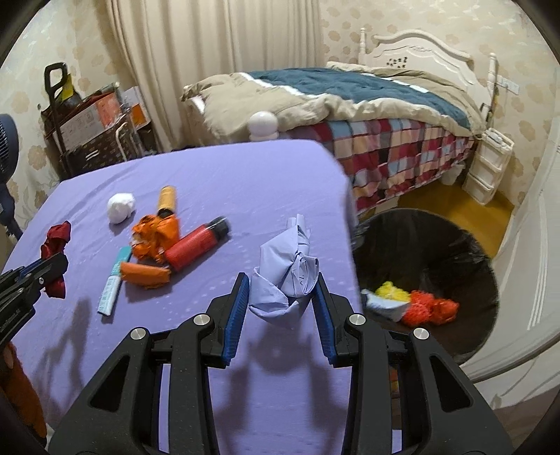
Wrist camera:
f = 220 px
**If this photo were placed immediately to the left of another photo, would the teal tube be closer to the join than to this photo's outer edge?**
No

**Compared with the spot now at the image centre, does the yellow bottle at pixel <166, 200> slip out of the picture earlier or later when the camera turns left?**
Later

